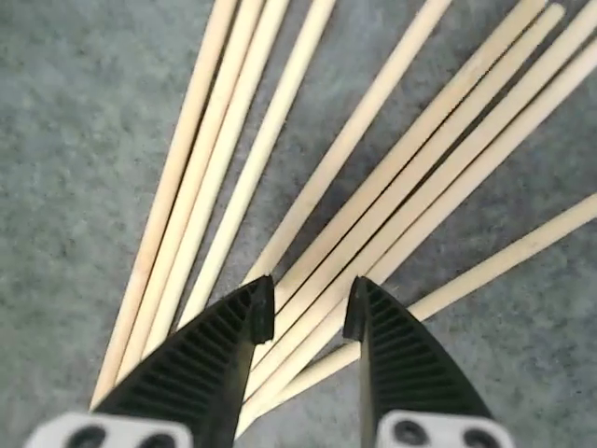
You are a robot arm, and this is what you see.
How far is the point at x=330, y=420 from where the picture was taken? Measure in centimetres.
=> 15.8 cm
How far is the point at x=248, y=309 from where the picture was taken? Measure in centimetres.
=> 11.5 cm
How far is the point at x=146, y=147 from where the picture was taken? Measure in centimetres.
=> 14.6 cm
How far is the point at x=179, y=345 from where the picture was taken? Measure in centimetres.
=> 9.9 cm
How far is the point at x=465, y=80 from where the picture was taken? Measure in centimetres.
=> 12.7 cm
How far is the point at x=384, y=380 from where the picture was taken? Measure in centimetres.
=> 9.0 cm
